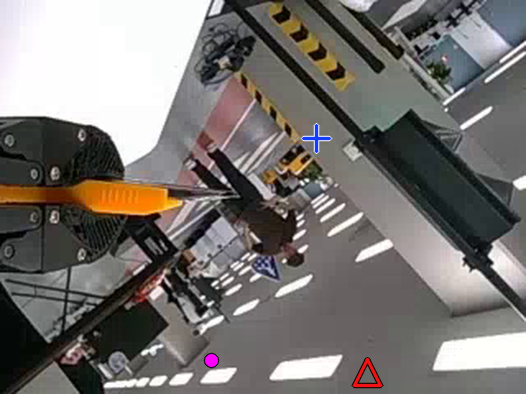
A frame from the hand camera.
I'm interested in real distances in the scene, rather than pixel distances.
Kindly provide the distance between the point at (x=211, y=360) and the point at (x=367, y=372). 4.2 m.
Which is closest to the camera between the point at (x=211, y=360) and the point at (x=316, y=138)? The point at (x=316, y=138).
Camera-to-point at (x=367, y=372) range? 3.2 m.
